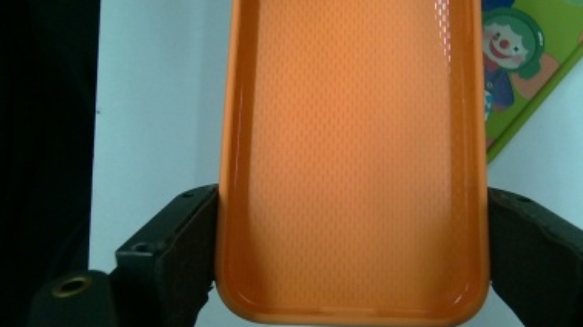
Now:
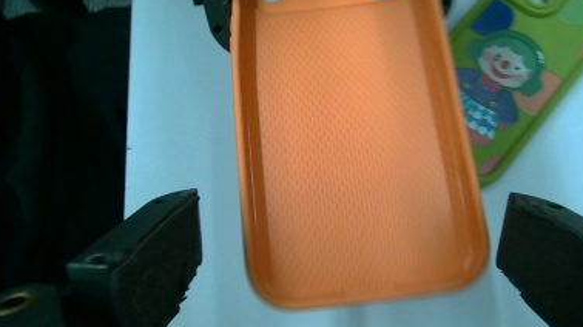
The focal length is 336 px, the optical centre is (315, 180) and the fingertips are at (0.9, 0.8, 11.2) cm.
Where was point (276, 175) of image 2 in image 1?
[264, 165]
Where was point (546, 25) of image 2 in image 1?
[549, 5]
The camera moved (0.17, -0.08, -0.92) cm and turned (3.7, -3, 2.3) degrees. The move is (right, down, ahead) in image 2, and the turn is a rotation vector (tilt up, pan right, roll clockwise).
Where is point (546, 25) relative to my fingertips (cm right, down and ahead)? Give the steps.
Same point in image 1: (549, 5)
Lens distortion: small
With the camera's turn undone = (549, 5) rotated by (-3.7, 3, -2.3) degrees = (561, 16)
Disparity in x = 561 − 546 = 15 px
Pixels from centre = 561 − 315 = 246 px
Depth = (focal length × move right − pixels from centre × move ahead) / disparity = (336 × 0.17 − 246 × (-0.92)) / 15 = (57.12 − (-226.32)) / 15 = 283.44 / 15 = 18.9 cm
Right of the camera ≈ 13.2 cm
Down from the camera ≈ -8.8 cm
From the fingertips = (right, down, depth) − fingertips = (13.2, -8.8, 18.9) − (0.9, 0.8, 11.2) = (12.3, -9.6, 7.7) cm
Between the fingers? no
